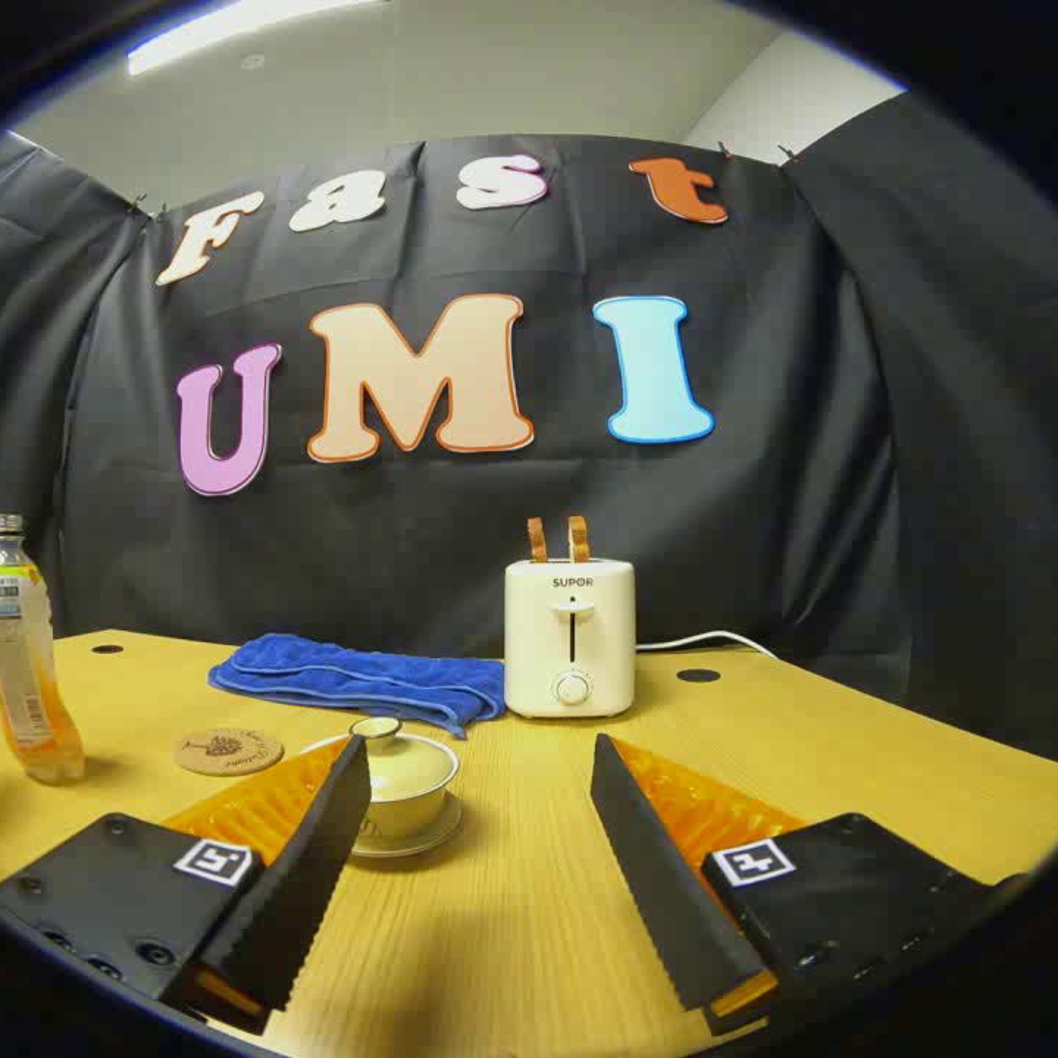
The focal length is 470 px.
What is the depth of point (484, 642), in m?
0.759
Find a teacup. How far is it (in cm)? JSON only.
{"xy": [404, 779], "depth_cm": 20.7}
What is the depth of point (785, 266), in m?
0.643
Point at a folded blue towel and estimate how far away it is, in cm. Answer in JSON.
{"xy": [357, 679], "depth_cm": 49.0}
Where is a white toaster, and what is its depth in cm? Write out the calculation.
Position in the image: (567, 637)
Edges: (504, 638), (635, 638)
Span in pixels = 635 - 504 = 131 px
Real span: about 12.9 cm
Distance from the camera = focal length * real span / span in pixels = 470 * 12.9 / 131 = 46.3 cm
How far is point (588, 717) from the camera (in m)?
0.448
